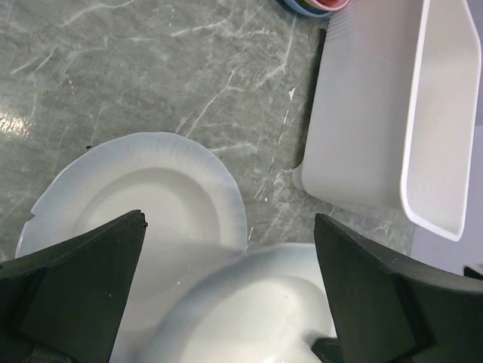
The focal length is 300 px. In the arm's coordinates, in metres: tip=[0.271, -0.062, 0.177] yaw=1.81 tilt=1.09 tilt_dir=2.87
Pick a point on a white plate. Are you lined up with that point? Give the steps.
White plate: pixel (161, 174)
Where the gripper would land if it went straight down: (115, 202)
Error right in the image ≈ 0.040 m
Error up in the image ≈ 0.026 m
Image right, in the arm's axes = (cos(yaw), sin(yaw)) = (cos(1.81), sin(1.81)) = (-0.237, 0.972)
Image up, in the arm's axes = (-sin(yaw), cos(yaw)) = (-0.972, -0.237)
Move = error right × image right + error up × image up = 0.040 × (-0.237, 0.972) + 0.026 × (-0.972, -0.237) = (-0.035, 0.033) m
Target = tip + move = (0.271, -0.062) + (-0.035, 0.033) = (0.236, -0.029) m
Distance to move = √((-0.035)² + 0.033²) = 0.048 m
Lined up (within 0.02 m)? 0.048 ≥ 0.02, so no
